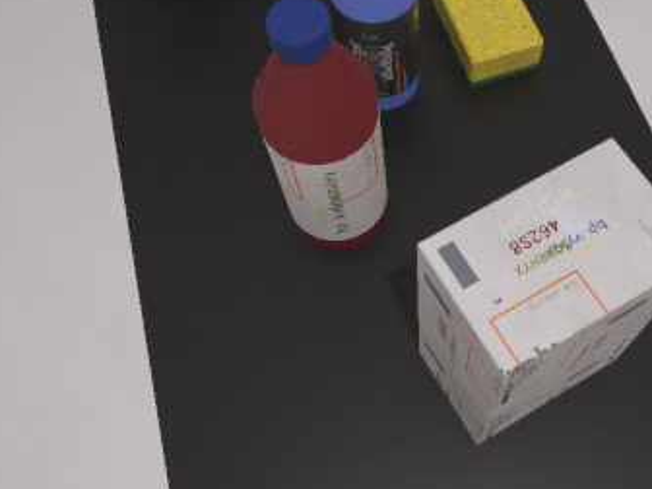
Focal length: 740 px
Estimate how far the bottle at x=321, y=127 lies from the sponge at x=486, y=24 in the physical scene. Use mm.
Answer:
Around 217 mm
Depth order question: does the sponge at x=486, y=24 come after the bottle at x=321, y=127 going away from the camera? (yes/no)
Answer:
Yes
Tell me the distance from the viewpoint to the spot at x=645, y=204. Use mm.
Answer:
Around 309 mm
